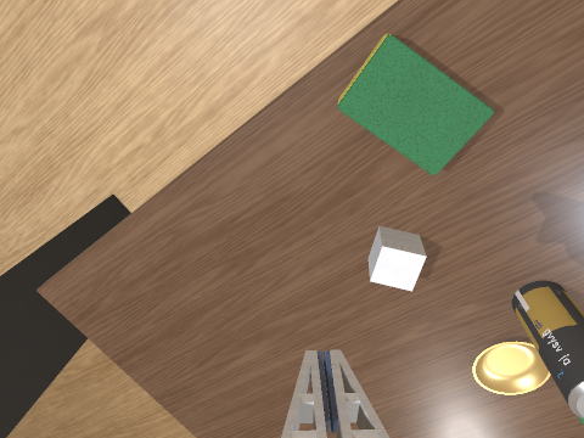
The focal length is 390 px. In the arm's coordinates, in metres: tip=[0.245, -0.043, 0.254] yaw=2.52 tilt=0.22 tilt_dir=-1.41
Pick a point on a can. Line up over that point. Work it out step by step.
Can: pixel (555, 335)
Going straight down, the gripper lands at: (340, 118)
Error right in the image ≈ 0.199 m
Error up in the image ≈ -0.178 m
Image right, in the arm's axes = (cos(yaw), sin(yaw)) = (cos(2.52), sin(2.52)) = (-0.813, 0.582)
Image up, in the arm's axes = (-sin(yaw), cos(yaw)) = (-0.582, -0.813)
Move = error right · image right + error up · image up = 0.199 · (-0.813, 0.582) + (-0.178) · (-0.582, -0.813) = (-0.058, 0.261) m
Goal = tip + move = (0.245, -0.043) + (-0.058, 0.261) = (0.187, 0.218) m
Length of the move = √((-0.058)² + 0.261²) = 0.267 m
Lined up to begin with (within 0.02 m)? 0.267 ≥ 0.02, so no
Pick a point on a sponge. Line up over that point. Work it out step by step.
Sponge: pixel (413, 105)
Going straight down, the gripper lands at: (340, 118)
Error right in the image ≈ 0.060 m
Error up in the image ≈ 0.019 m
Image right, in the arm's axes = (cos(yaw), sin(yaw)) = (cos(2.52), sin(2.52)) = (-0.813, 0.582)
Image up, in the arm's axes = (-sin(yaw), cos(yaw)) = (-0.582, -0.813)
Move = error right · image right + error up · image up = 0.060 · (-0.813, 0.582) + 0.019 · (-0.582, -0.813) = (-0.060, 0.019) m
Goal = tip + move = (0.245, -0.043) + (-0.060, 0.019) = (0.185, -0.024) m
Length of the move = √((-0.060)² + 0.019²) = 0.063 m
Lined up to begin with (within 0.02 m)? 0.063 ≥ 0.02, so no
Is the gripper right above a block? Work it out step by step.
Block: pixel (396, 258)
Going straight down, the gripper lands at: (340, 118)
Error right in the image ≈ 0.059 m
Error up in the image ≈ -0.129 m
Image right, in the arm's axes = (cos(yaw), sin(yaw)) = (cos(2.52), sin(2.52)) = (-0.813, 0.582)
Image up, in the arm's axes = (-sin(yaw), cos(yaw)) = (-0.582, -0.813)
Move = error right · image right + error up · image up = 0.059 · (-0.813, 0.582) + (-0.129) · (-0.582, -0.813) = (0.027, 0.139) m
Goal = tip + move = (0.245, -0.043) + (0.027, 0.139) = (0.272, 0.096) m
Length of the move = √(0.027² + 0.139²) = 0.142 m
Lined up (within 0.02 m)? 0.142 ≥ 0.02, so no
